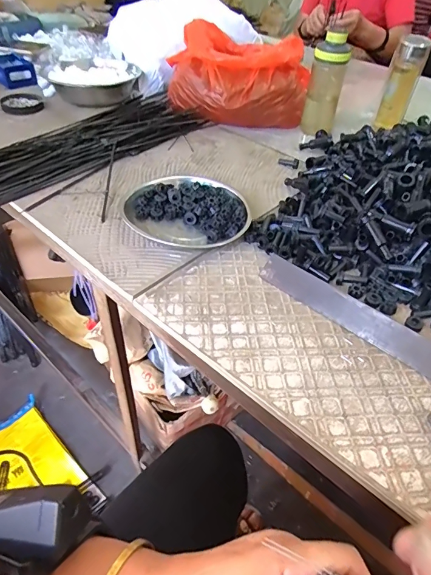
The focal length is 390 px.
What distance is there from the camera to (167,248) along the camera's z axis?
544 millimetres

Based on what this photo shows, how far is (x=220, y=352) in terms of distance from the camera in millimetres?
421

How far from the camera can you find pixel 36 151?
0.698 metres

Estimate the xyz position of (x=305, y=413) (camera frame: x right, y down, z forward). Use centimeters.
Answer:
(8.6, 12.0, 37.4)

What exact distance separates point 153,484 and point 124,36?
3.775 ft

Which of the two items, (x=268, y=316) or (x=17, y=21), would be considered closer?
(x=268, y=316)

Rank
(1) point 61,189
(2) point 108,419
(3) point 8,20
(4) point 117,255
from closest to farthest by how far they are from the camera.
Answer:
(4) point 117,255 < (1) point 61,189 < (2) point 108,419 < (3) point 8,20

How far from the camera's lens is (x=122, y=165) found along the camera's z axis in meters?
0.712

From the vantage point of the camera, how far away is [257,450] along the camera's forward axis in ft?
3.763

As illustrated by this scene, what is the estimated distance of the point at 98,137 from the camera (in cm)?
75.1

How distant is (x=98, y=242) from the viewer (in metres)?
0.547

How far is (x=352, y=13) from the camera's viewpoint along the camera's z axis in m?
1.387

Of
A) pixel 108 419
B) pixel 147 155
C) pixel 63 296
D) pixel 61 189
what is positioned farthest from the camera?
pixel 63 296

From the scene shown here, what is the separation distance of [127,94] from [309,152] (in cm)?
46.5

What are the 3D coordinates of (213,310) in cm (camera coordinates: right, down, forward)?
(-0.2, 2.7, 46.6)

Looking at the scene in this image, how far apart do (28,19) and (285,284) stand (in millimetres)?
1429

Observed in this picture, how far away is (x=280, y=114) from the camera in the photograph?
862 mm

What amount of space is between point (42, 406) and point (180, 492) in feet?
2.870

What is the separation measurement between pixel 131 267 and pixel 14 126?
1.931 feet

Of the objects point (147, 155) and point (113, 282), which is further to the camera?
point (147, 155)

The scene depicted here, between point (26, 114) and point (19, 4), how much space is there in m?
0.745

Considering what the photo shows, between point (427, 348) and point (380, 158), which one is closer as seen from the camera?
point (427, 348)

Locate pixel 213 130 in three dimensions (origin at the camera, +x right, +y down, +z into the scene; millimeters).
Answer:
(-5, -342, 852)
